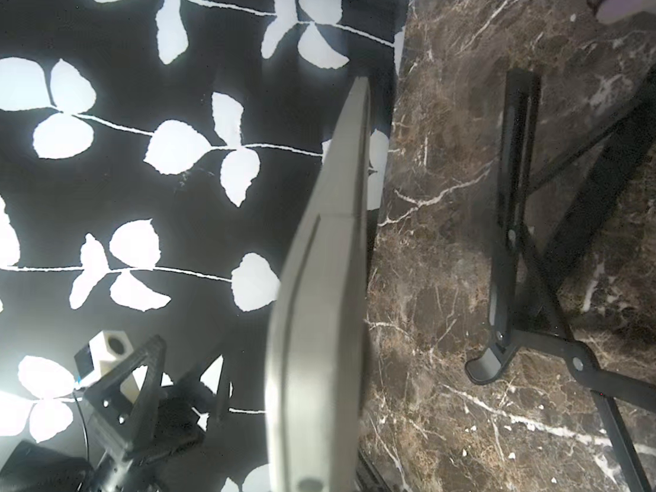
What's the z-distance of pixel x=56, y=306 from the camera? Answer in millimetres. A rough figure will do.
Answer: The z-distance from the camera to pixel x=56, y=306 is 618 mm.
Pixel x=517, y=300 vs pixel x=428, y=226: is the first one farther from the camera?
Answer: no
How do pixel x=623, y=165 and pixel x=63, y=63 compare, which is closer to the camera?
Answer: Pixel x=623, y=165 and pixel x=63, y=63 differ in depth, and the closer of them is pixel x=623, y=165.
Between pixel x=63, y=63 and pixel x=428, y=226, how far is it? Answer in millimetres. A rough figure will do.
Answer: Straight-line distance, pixel x=428, y=226 to pixel x=63, y=63: 584 mm.
Pixel x=103, y=476 vs pixel x=293, y=475: is the first one nearer the camera?
Answer: no
